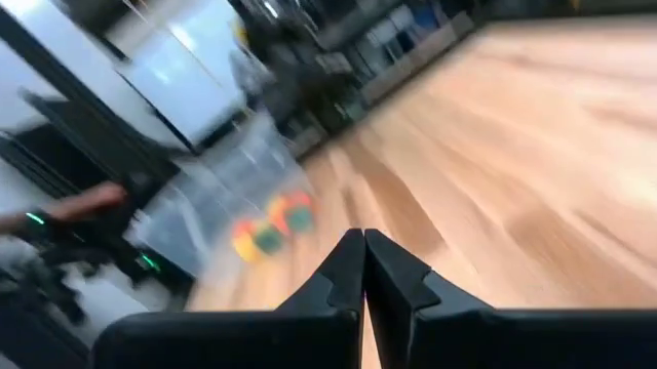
<question>what is distance between the surface at (215, 73) and the surface at (526, 181)
Give it in m. Reply in plain English.</question>
<answer>3.343 m or so.</answer>
<question>Could you estimate how far the surface at (215, 73) is from the camera (m)? Reply in plain English.</question>
<answer>3.181 m or so.</answer>
<question>the depth at the surface at (313, 139) (m)? Reply in plain English.</question>
<answer>Looks like 0.800 m.</answer>
<question>Estimate the distance from the camera to the surface at (311, 354). Give it in m. Reply in plain English.</question>
<answer>The surface at (311, 354) sits about 0.036 m away.</answer>
